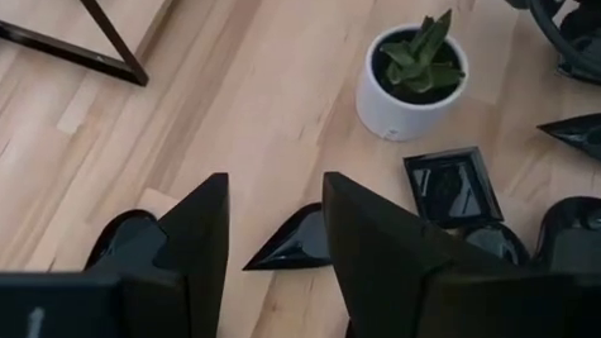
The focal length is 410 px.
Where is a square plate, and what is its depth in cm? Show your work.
Position in the image: (446, 179)
Edges: (413, 196), (490, 183)
Size in pixels = √((490 - 413)² + (196 - 183)²) = 78 px
Actual size ≈ 6.2 cm
Distance from the camera = focal length × actual size / size in pixels = 410 × 6.2 / 78 = 32.6 cm
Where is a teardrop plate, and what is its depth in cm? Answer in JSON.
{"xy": [291, 248], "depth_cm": 32.6}
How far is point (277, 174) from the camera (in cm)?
36.7
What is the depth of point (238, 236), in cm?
35.1
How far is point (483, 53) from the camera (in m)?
0.385
